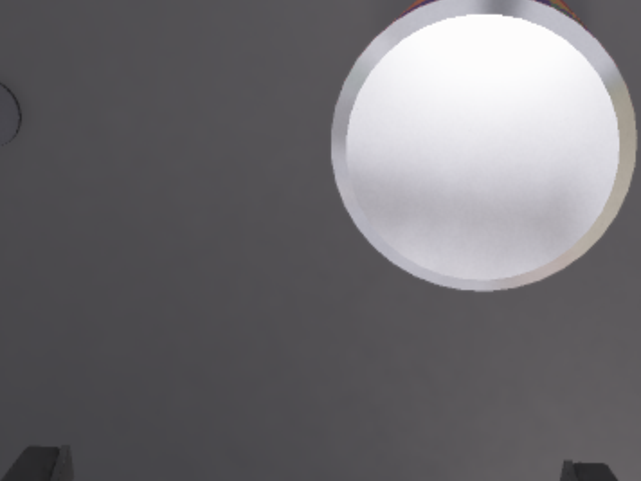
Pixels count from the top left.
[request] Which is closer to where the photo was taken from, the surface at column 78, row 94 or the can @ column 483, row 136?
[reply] The can @ column 483, row 136.
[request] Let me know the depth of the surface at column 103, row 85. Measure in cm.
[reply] About 35.8 centimetres.
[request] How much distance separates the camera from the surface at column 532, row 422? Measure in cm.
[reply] About 36.8 centimetres.
